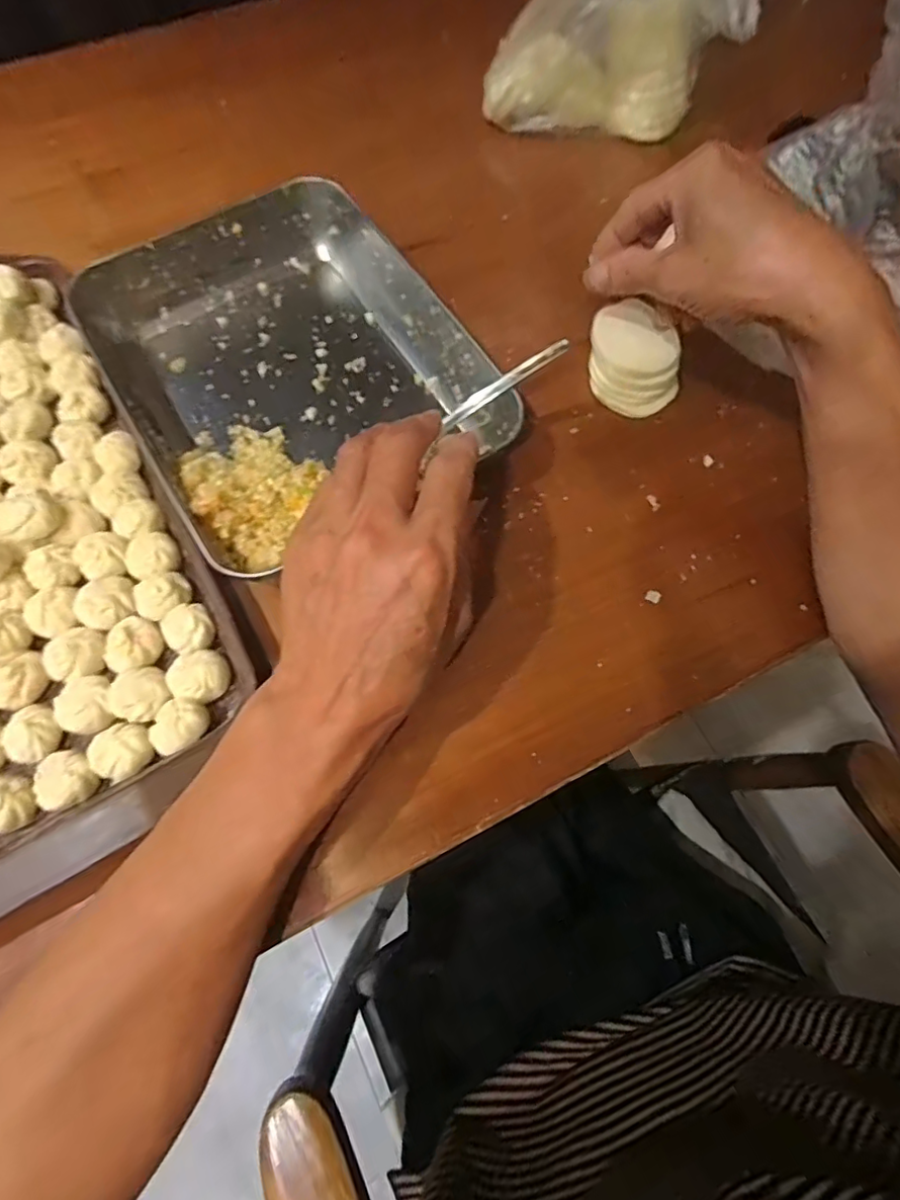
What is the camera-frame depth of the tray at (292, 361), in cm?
36.0
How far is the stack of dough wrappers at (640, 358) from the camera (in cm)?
38.2
